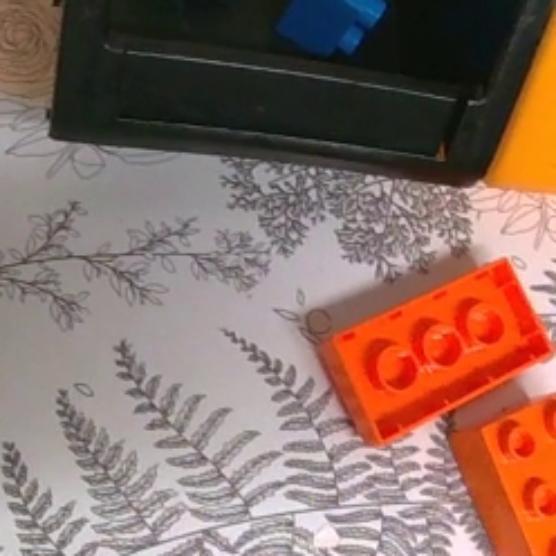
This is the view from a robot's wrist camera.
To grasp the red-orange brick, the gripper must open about 32 millimetres.
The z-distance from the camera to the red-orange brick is 249 millimetres.
